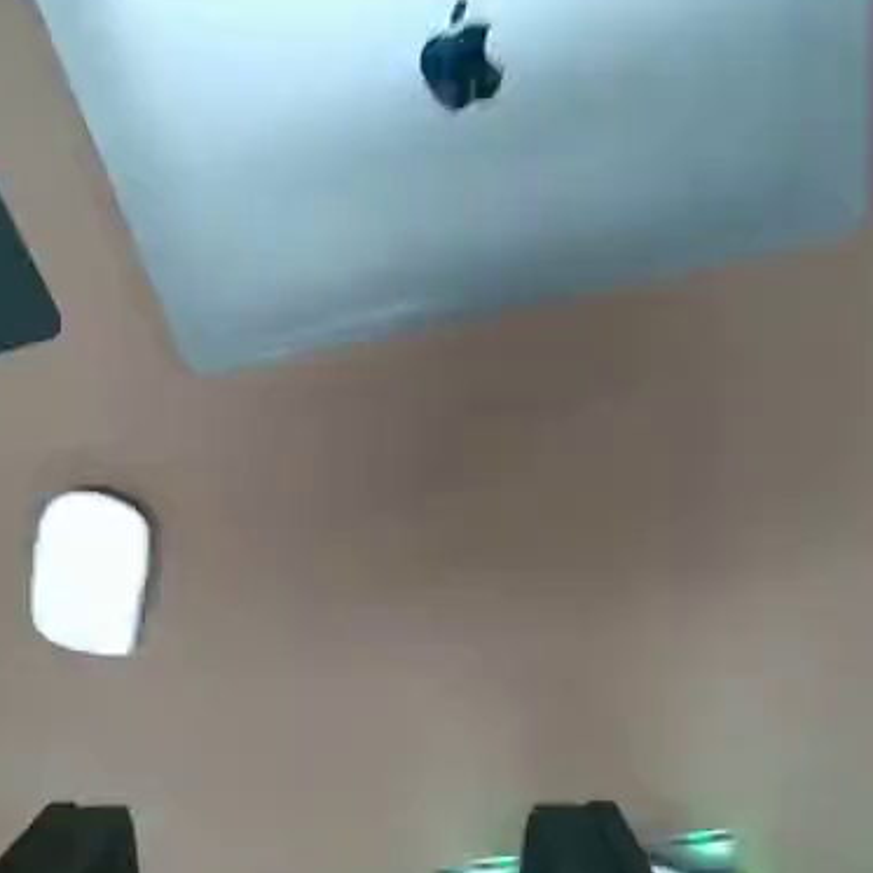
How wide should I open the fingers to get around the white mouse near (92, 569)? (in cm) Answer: 6.6 centimeters.
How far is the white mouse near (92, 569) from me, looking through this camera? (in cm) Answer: 48.8 centimeters.
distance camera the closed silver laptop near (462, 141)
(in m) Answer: 0.363 meters.
